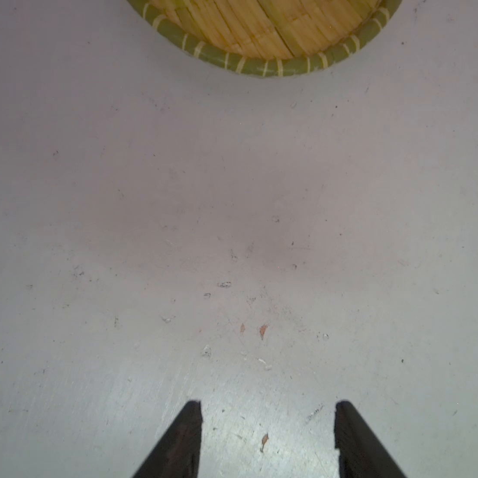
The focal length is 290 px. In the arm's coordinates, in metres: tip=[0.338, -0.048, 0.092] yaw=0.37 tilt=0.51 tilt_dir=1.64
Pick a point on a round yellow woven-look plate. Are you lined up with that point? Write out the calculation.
Round yellow woven-look plate: pixel (263, 38)
Spot straight below the gripper: (246, 348)
Error right in the picture ≈ 0.008 m
Error up in the picture ≈ 0.160 m
Picture right, in the arm's axes = (cos(yaw), sin(yaw)) = (cos(0.37), sin(0.37)) = (0.932, 0.362)
Picture up, in the arm's axes = (-sin(yaw), cos(yaw)) = (-0.362, 0.932)
Move = error right × picture right + error up × picture up = 0.008 × (0.932, 0.362) + 0.160 × (-0.362, 0.932) = (-0.050, 0.152) m
Goal = tip + move = (0.338, -0.048) + (-0.050, 0.152) = (0.288, 0.104) m
Length of the move = √((-0.050)² + 0.152²) = 0.160 m
Lined up (within 0.02 m)? 0.160 ≥ 0.02, so no
